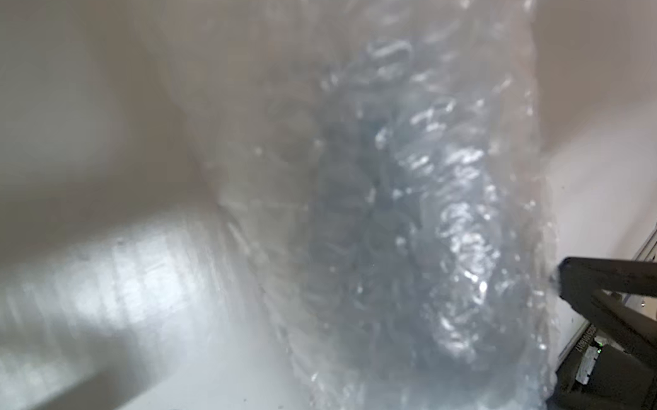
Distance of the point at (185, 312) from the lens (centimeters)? I'd estimate 11.1 cm.
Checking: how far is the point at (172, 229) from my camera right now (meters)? That's 0.103 m.
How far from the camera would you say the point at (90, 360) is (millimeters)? About 100 mm.
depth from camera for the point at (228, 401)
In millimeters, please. 128 mm or so.
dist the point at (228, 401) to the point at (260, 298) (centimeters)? My estimate is 3.0 cm.
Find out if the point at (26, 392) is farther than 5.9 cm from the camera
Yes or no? yes
